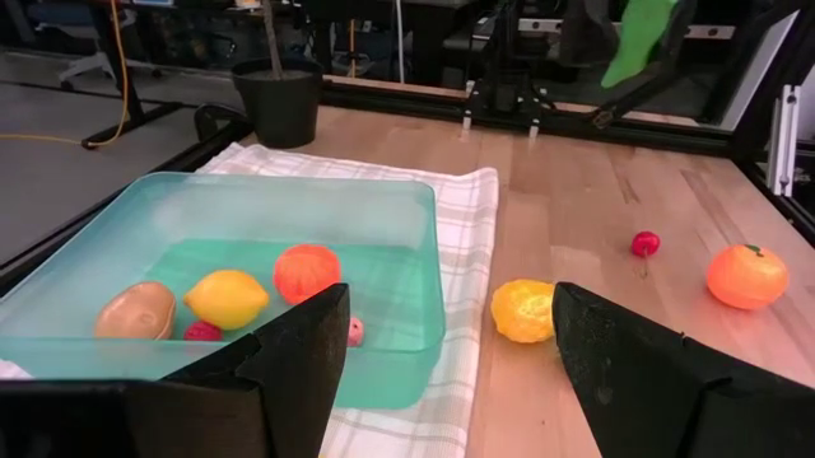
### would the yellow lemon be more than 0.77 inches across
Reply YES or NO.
YES

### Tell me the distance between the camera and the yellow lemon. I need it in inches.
Around 11.1 inches

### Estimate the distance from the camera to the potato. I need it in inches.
Around 10.3 inches

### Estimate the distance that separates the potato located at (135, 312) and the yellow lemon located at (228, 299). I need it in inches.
Around 2.2 inches

